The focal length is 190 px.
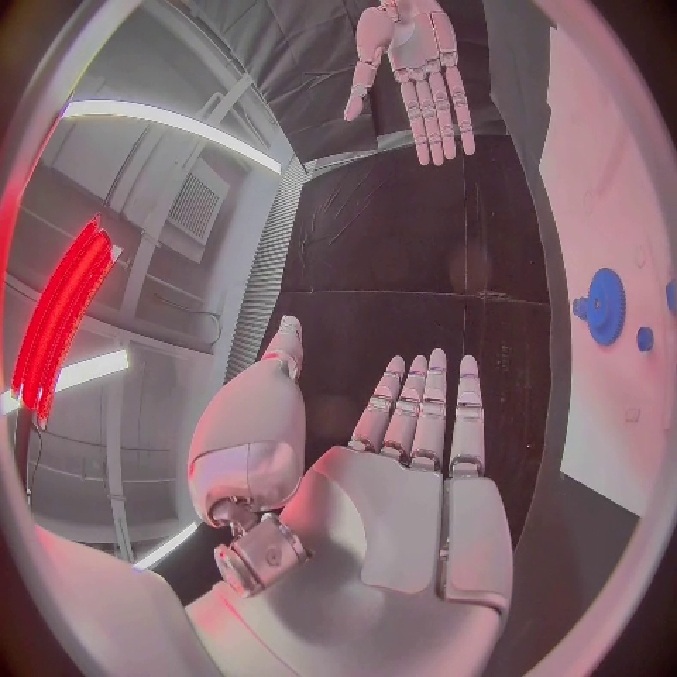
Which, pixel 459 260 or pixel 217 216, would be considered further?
pixel 217 216

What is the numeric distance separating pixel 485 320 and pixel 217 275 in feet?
6.58

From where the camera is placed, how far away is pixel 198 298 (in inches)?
59.29

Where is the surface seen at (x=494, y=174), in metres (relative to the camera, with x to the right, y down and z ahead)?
(0.746, -0.651, 0.629)

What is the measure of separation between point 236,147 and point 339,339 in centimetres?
150.4

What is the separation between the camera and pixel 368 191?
0.97 metres

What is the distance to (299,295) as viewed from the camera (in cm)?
104.8

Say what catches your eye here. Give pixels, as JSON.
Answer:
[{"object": "gear", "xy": [608, 305]}]

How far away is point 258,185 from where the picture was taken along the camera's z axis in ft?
5.65

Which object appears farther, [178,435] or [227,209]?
[227,209]

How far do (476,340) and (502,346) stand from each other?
0.361 feet

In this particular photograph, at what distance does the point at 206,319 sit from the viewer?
1457 mm

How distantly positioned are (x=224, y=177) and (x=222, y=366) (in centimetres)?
156.6

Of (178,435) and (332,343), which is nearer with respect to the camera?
(332,343)

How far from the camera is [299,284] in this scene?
1070 millimetres

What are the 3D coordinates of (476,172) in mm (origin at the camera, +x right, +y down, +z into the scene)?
(663, -663, 676)

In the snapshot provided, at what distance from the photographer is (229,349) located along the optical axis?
4.256 ft

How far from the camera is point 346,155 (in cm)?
114.4
